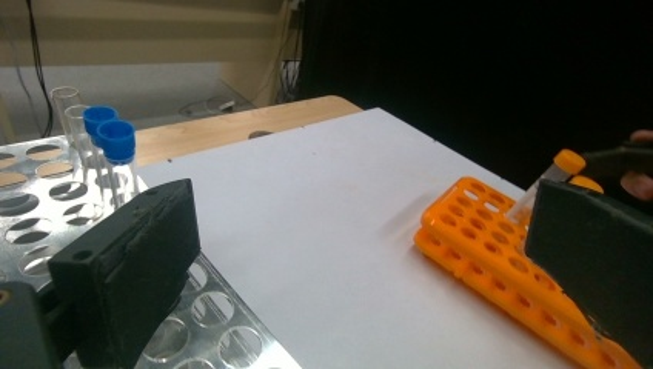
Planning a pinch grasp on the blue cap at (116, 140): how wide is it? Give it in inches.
0.6 inches
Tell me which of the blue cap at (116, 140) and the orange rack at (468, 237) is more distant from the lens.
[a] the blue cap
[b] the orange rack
b
